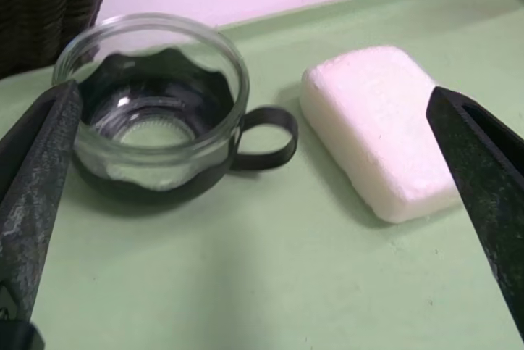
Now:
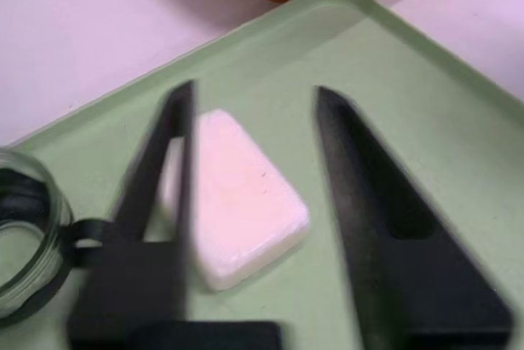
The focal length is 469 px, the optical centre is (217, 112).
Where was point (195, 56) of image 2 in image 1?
[352, 3]
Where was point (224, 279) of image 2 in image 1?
[412, 204]
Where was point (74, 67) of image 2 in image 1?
out of view
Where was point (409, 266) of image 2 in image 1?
on the gripper
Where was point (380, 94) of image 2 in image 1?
out of view
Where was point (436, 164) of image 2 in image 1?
out of view
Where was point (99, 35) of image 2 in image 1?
out of view
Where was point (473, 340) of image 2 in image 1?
on the gripper
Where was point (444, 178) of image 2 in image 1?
out of view
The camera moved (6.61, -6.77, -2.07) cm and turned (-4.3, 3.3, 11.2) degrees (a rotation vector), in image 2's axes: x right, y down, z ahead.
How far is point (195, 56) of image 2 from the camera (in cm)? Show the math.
Same point in image 1: (352, 3)
Lens distortion: small
With the camera's turn undone = (352, 3) rotated by (4.3, -3.3, -11.2) degrees = (299, -55)
Shift in y = -55 - 56 = -111 px
Pixels from centre = -55 - 112 = -167 px
Depth = (focal length · move down - pixels from centre · move ahead) / shift = (469 · (-6.77) - (-167) · (-2.07)) / (-111) = (-3175.13 - 345.69) / (-111) = -3520.82 / (-111) = 31.7 cm
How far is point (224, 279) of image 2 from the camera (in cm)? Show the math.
Same point in image 1: (412, 204)
Lens distortion: small
With the camera's turn undone = (412, 204) rotated by (4.3, -3.3, -11.2) degrees = (390, 131)
Shift in x = 390 - 224 = 166 px
Pixels from centre = 390 - 217 = 173 px
Depth = (focal length · move right - pixels from centre · move ahead) / shift = (469 · 6.61 - 173 · (-2.07)) / 166 = (3100.09 - (-358.11)) / 166 = 3458.2 / 166 = 20.8 cm
